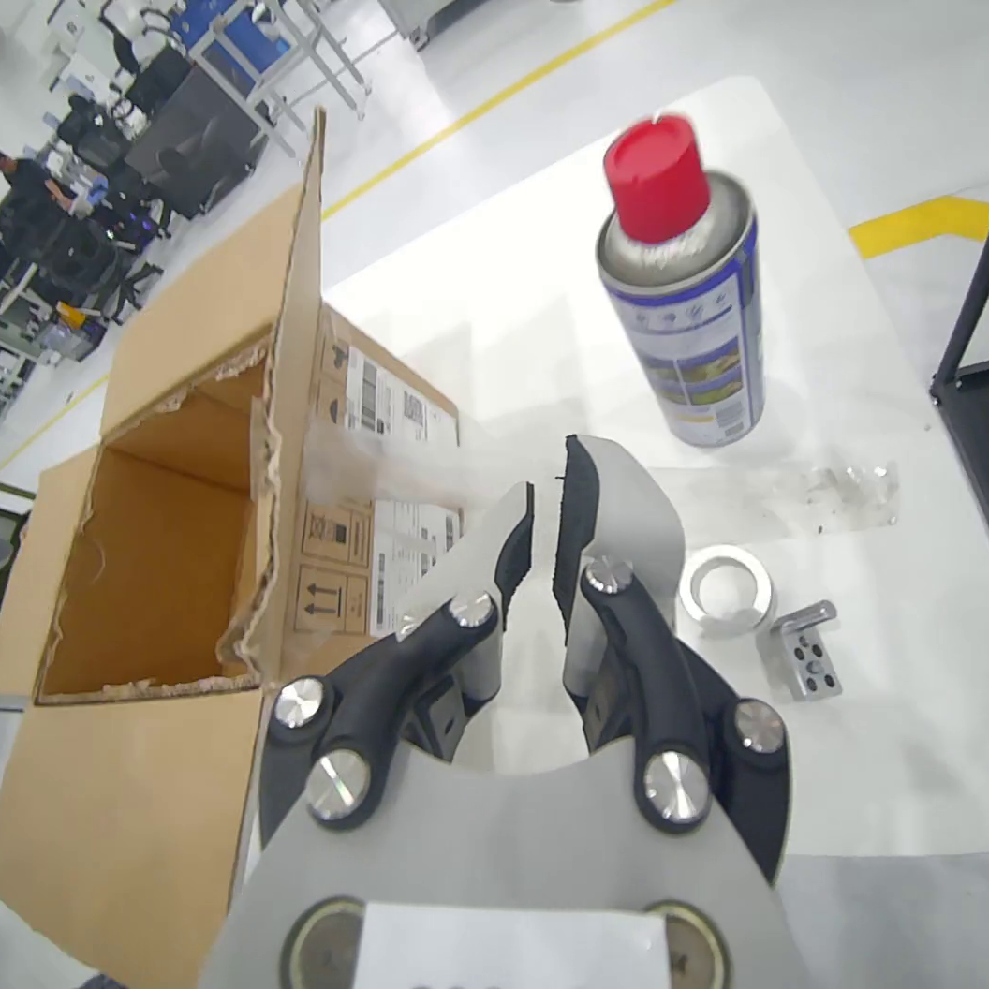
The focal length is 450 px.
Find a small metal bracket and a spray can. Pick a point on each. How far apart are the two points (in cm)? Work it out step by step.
Small metal bracket: at (810, 668), depth ≈ 22.1 cm
Spray can: at (677, 248), depth ≈ 16.1 cm
Offset across the image ≈ 20.3 cm
Depth offset = 22.1 − 16.1 = 6.0 cm
Distance = √(offset across the image² + depth offset²) = √(20.3² + 6.0²) = 21.2 cm
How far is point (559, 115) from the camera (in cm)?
155.9
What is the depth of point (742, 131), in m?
0.363
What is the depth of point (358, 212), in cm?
209.8
